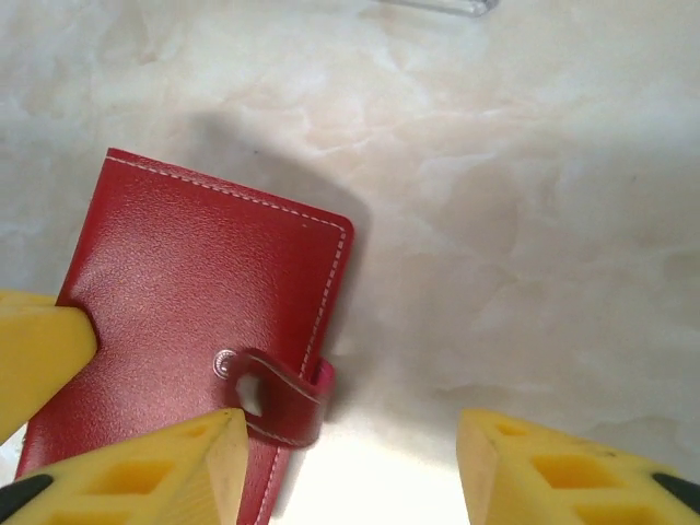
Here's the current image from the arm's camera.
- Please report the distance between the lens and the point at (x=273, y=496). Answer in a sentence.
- The point at (x=273, y=496) lies at roughly 13.0 centimetres from the camera.
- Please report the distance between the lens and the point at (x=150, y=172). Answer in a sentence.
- The point at (x=150, y=172) lies at roughly 12.2 centimetres from the camera.
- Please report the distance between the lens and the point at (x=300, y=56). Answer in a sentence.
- The point at (x=300, y=56) lies at roughly 14.5 centimetres from the camera.
